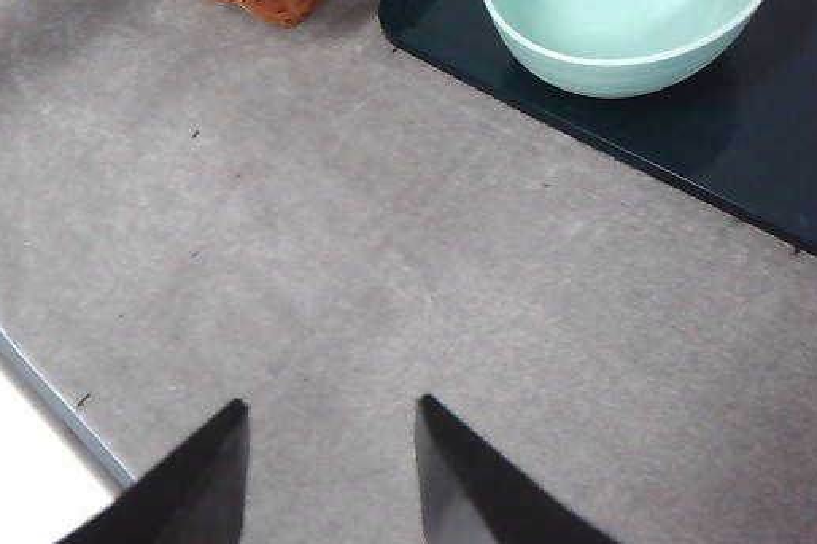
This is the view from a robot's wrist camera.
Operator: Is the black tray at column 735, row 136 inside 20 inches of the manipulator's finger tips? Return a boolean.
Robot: true
